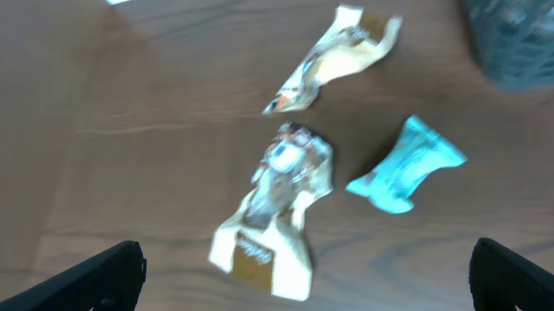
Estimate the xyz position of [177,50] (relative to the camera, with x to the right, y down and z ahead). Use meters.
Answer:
(-0.199, -0.211, 0.616)

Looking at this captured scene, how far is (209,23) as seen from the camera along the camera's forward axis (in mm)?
610

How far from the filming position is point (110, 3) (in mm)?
748

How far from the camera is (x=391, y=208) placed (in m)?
0.36

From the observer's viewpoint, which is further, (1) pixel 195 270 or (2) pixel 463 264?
(1) pixel 195 270

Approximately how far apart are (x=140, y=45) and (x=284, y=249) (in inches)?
21.52

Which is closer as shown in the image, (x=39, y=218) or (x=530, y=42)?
(x=530, y=42)

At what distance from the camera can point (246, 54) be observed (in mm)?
550

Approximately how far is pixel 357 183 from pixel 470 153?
147 millimetres

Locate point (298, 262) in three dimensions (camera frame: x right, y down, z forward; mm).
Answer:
(26, 128, 366)

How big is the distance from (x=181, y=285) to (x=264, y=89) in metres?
0.33

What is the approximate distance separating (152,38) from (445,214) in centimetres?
63.8

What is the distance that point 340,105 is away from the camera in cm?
45.5

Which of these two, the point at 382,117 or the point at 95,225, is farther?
the point at 95,225

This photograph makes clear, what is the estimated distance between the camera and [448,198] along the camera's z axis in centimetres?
36.5

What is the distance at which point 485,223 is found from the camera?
34.3 cm

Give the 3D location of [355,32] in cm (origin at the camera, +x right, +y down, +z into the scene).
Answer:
(11.5, -18.2, 44.3)

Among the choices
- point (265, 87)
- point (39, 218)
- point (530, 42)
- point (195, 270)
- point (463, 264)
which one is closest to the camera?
point (530, 42)

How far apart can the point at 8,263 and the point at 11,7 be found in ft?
1.48

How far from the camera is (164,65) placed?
61.4 cm

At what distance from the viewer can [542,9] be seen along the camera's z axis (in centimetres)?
24.9

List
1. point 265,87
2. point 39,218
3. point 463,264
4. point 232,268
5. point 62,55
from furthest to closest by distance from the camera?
point 62,55
point 39,218
point 265,87
point 232,268
point 463,264

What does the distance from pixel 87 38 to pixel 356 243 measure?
0.71m
